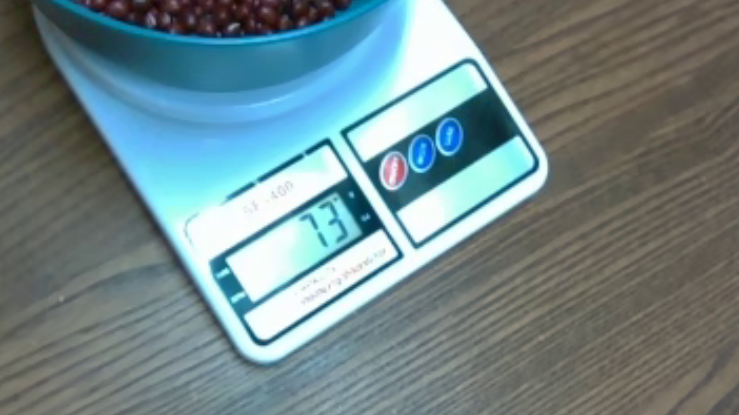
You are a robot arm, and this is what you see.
Quick check: width of the display @ x=323, y=230, in centimeters? Tell me briefly.
2.1 centimetres or so.

Roughly how long would you say the display @ x=323, y=230 is, in centimeters? Tell me briefly.
Probably 5.0 centimetres.

Estimate the camera's range to the white scale. In centimeters, please. Tell me briefly.
26.8 centimetres, roughly.

